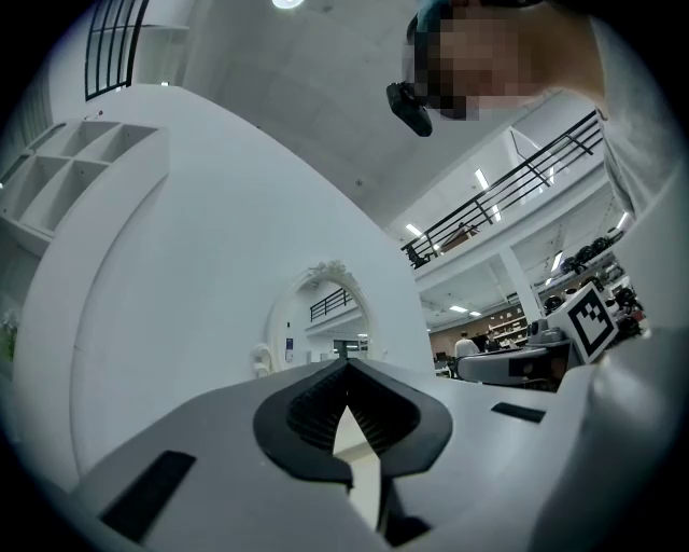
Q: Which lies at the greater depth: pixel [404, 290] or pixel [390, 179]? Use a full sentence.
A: Comparing pixel [404, 290] with pixel [390, 179], the object at greater depth is pixel [390, 179].
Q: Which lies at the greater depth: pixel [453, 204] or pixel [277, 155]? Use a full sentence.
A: Comparing pixel [453, 204] with pixel [277, 155], the object at greater depth is pixel [453, 204].
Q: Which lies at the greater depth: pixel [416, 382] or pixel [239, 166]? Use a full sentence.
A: Comparing pixel [416, 382] with pixel [239, 166], the object at greater depth is pixel [239, 166].
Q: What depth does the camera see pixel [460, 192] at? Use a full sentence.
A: The depth at pixel [460, 192] is 4.02 m.
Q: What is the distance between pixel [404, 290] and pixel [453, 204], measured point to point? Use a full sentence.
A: The segment joining pixel [404, 290] and pixel [453, 204] has a length of 4.92 m.
